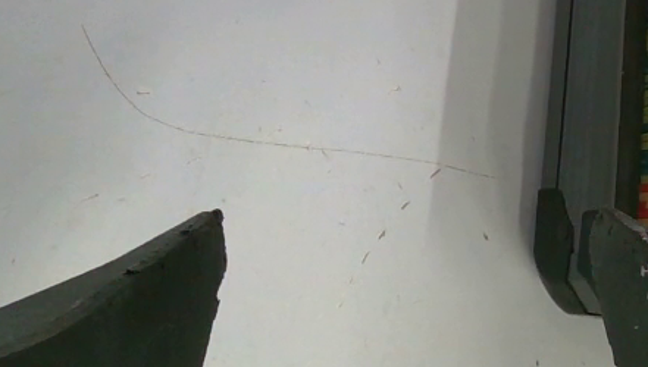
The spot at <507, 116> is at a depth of 26.9 centimeters.
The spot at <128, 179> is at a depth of 22.2 centimeters.
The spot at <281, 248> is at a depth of 23.4 centimeters.
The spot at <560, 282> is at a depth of 23.6 centimeters.
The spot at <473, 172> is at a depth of 26.1 centimeters.
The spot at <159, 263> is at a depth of 11.6 centimeters.
